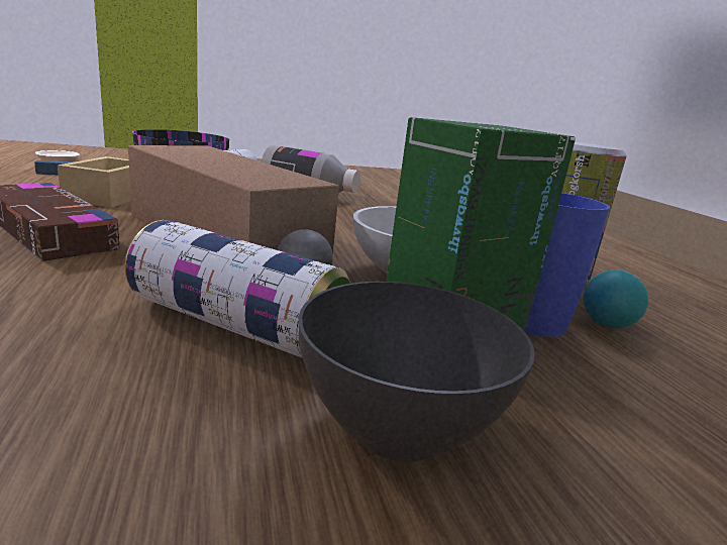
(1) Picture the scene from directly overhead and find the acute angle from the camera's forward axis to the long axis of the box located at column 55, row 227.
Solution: Roughly 51 degrees
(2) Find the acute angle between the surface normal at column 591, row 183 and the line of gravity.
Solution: Roughly 90 degrees
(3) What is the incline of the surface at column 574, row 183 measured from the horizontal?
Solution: Roughly 90 degrees
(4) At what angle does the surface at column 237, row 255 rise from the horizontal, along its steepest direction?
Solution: Roughly 25 degrees
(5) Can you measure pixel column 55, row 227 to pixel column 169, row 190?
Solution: Roughly 97 mm
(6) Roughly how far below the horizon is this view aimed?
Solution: Roughly 20 degrees
